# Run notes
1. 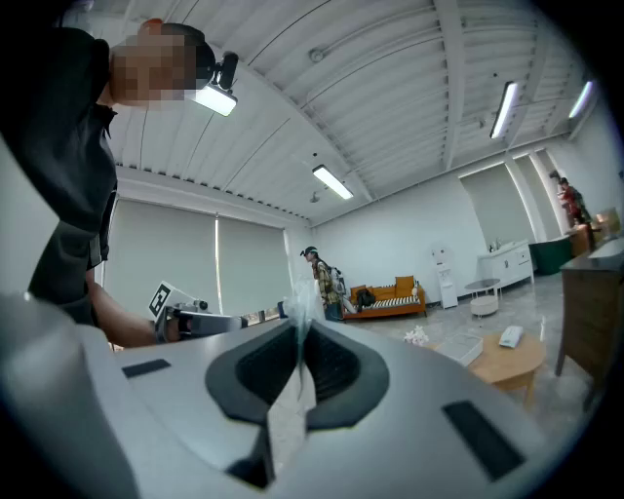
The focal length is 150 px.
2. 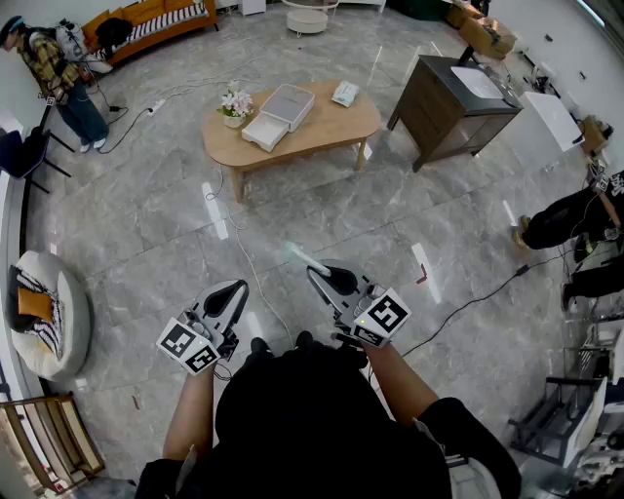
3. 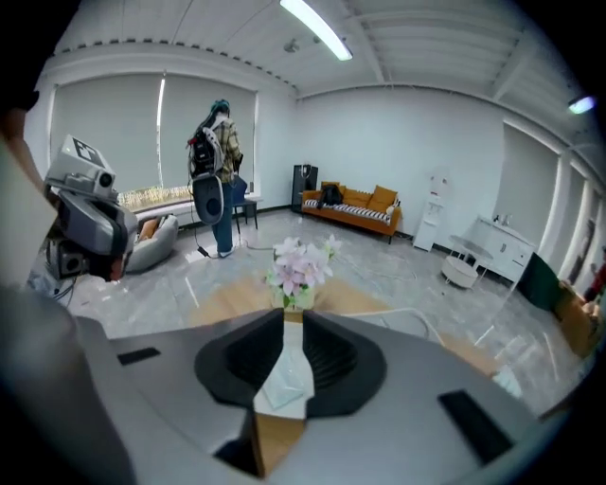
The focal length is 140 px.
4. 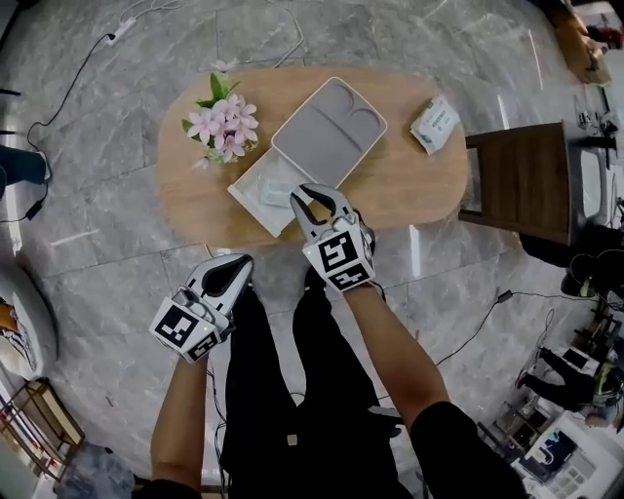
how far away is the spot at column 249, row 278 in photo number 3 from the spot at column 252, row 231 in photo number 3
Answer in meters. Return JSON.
{"answer_m": 1.75}
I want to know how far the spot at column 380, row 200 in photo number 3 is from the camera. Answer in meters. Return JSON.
{"answer_m": 2.22}
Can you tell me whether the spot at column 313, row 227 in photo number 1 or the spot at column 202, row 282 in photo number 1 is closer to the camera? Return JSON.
{"answer": "spot at column 202, row 282 in photo number 1"}
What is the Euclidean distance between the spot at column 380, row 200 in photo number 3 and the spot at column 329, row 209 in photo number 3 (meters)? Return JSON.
{"answer_m": 0.91}
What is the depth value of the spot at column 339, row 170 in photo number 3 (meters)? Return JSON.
{"answer_m": 2.70}
